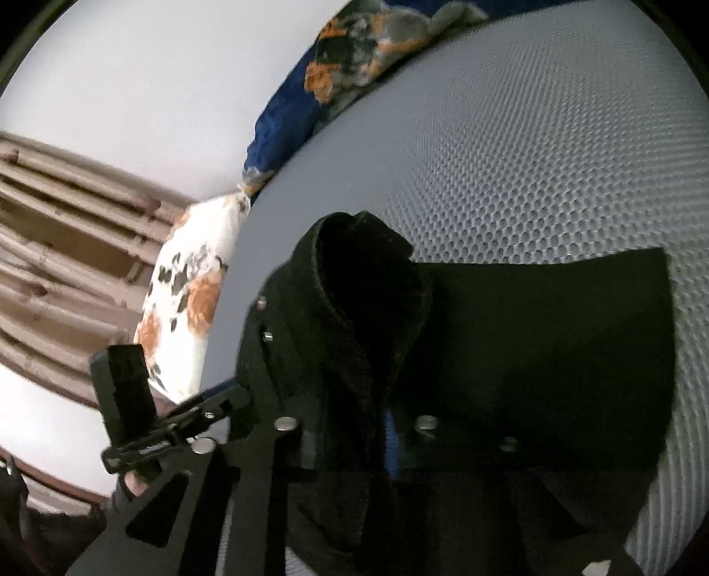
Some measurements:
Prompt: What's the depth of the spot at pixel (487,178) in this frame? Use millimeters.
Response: It's 131 mm away.

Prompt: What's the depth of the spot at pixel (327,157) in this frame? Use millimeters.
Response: It's 340 mm away.

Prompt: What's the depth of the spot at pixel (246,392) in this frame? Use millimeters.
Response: It's 192 mm away.

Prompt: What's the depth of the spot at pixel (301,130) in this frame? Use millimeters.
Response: It's 419 mm away.

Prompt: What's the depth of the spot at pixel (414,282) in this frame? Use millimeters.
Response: It's 120 mm away.

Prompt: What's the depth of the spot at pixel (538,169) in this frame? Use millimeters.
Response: It's 105 mm away.

